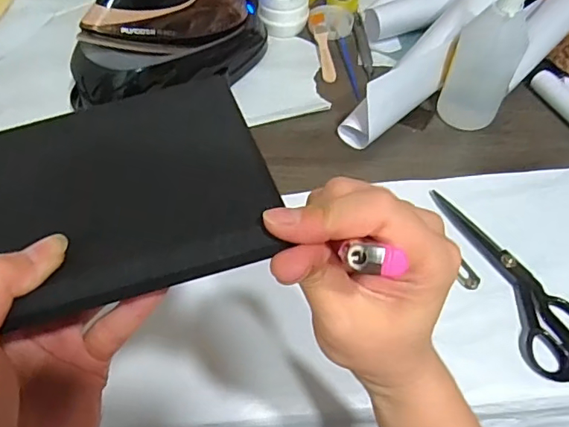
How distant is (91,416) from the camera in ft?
0.690

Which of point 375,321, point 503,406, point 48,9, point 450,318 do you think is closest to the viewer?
point 375,321

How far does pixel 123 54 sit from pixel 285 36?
272 mm

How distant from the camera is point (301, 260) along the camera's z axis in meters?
0.194

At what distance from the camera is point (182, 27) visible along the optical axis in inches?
29.51

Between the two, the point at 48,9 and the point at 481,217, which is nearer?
the point at 481,217

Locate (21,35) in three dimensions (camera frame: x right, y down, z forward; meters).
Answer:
(-0.414, -0.279, 0.788)

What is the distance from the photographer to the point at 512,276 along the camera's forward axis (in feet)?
1.767

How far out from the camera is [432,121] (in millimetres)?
690

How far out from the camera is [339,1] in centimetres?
84.9

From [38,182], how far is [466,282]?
426 mm

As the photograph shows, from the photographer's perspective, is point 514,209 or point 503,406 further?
point 514,209

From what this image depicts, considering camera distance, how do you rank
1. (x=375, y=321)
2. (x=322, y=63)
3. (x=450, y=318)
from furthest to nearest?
(x=322, y=63), (x=450, y=318), (x=375, y=321)

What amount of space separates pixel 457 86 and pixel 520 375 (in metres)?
0.362

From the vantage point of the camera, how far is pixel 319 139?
665 mm

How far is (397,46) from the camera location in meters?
0.789

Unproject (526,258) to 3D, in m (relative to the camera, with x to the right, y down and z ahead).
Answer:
(0.263, 0.049, 0.554)

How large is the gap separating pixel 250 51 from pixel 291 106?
11.8cm

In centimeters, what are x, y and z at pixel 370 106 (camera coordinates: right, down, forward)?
(10.4, -12.8, 61.6)

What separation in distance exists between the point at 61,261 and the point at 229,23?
23.18 inches

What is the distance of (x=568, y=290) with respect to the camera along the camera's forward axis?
0.529 metres

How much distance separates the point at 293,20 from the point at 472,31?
0.278m

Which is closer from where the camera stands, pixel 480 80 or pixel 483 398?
pixel 483 398
